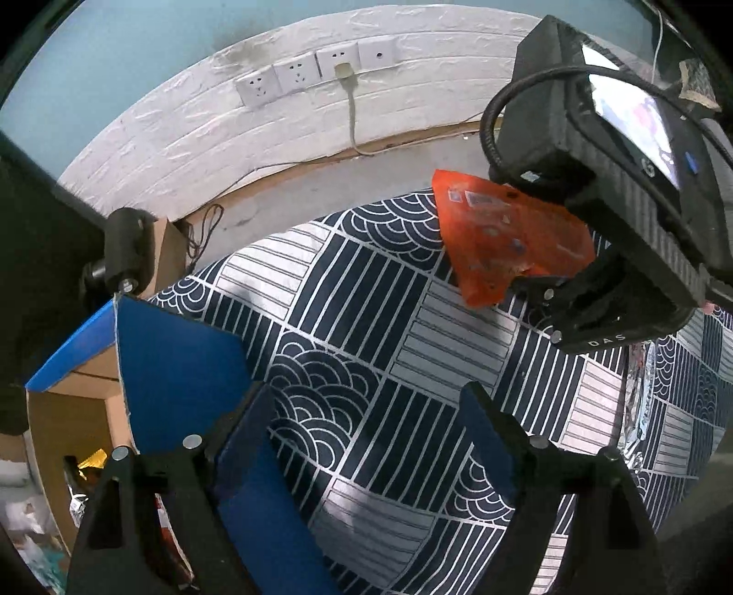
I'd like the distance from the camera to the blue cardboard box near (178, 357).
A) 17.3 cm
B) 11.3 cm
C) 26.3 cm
B
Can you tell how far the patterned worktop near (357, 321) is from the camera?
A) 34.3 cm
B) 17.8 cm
B
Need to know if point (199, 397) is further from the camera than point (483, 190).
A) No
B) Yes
A
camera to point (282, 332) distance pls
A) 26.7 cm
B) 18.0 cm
B
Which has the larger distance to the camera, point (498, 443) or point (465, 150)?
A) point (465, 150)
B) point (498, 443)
A
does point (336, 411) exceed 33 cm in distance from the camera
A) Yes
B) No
B
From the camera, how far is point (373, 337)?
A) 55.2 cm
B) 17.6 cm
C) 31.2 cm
B
